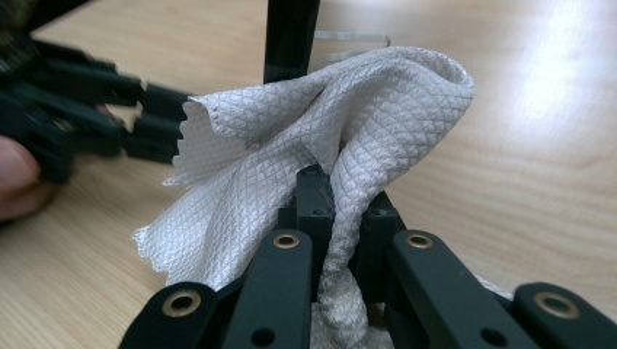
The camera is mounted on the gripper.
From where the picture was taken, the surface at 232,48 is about 30.0 cm away.
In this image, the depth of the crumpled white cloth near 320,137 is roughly 9.7 cm.
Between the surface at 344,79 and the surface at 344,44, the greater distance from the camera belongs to the surface at 344,44.
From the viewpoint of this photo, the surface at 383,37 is 27.1 cm away.
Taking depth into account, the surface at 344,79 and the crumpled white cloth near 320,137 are 1.8 cm apart.
